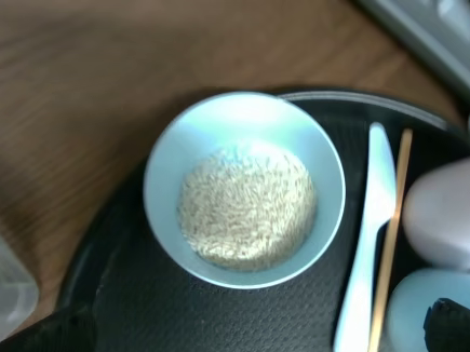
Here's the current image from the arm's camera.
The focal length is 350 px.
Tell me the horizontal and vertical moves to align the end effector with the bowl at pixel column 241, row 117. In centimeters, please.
Left by 1.3 cm, up by 1.5 cm.
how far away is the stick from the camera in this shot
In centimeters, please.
26.5 cm.
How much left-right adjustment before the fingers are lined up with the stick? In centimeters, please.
Right by 10.8 cm.
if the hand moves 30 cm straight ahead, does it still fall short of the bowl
Nope.
